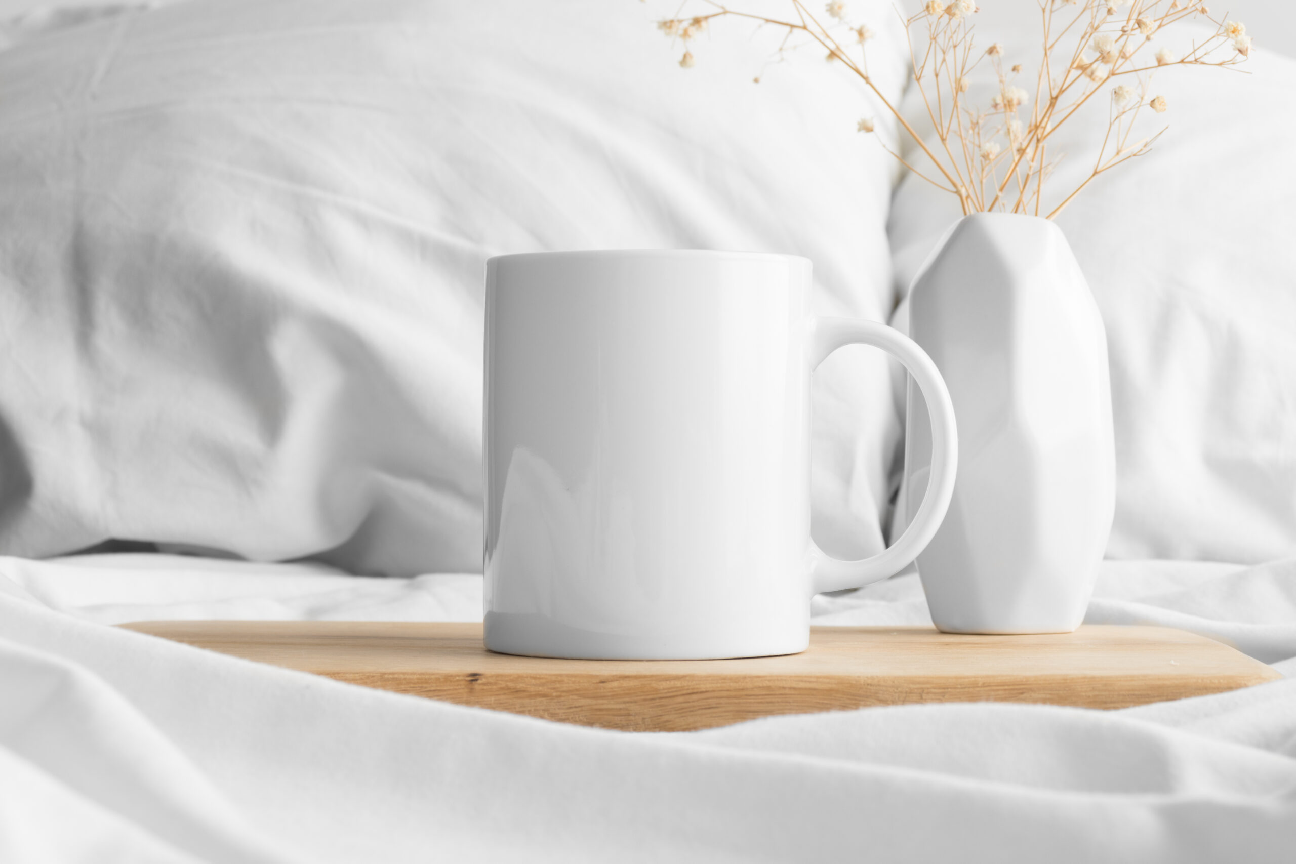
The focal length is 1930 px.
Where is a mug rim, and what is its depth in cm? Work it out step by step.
Location: (649, 254)
Edge pixels: (486, 259), (810, 262)
Span in pixels = sqrt((810 - 486)^2 + (262 - 259)^2) = 324 px
Real span ≈ 7.7 cm
Distance = focal length * real span / span in pixels = 1930 * 7.7 / 324 = 45.9 cm
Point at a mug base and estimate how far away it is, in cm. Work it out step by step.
Location: (628, 645)
Edge pixels: (485, 632), (804, 648)
Span in pixels = sqrt((804 - 485)^2 + (648 - 632)^2) = 319 px
Real span ≈ 7.7 cm
Distance = focal length * real span / span in pixels = 1930 * 7.7 / 319 = 46.6 cm
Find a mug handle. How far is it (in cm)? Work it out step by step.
Location: (940, 452)
Edge pixels: (891, 328), (891, 574)
Span in pixels = 574 - 328 = 246 px
Real span ≈ 6.3 cm
Distance = focal length * real span / span in pixels = 1930 * 6.3 / 246 = 49.4 cm
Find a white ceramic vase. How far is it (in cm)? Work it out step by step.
Location: (1014, 427)
Edge pixels: (1006, 214), (1021, 630)
Span in pixels = sqrt((1021 - 1006)^2 + (630 - 214)^2) = 416 px
Real span ≈ 11.7 cm
Distance = focal length * real span / span in pixels = 1930 * 11.7 / 416 = 54.3 cm
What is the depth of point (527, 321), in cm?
46.5
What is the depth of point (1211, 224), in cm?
73.0
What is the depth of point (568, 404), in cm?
46.2
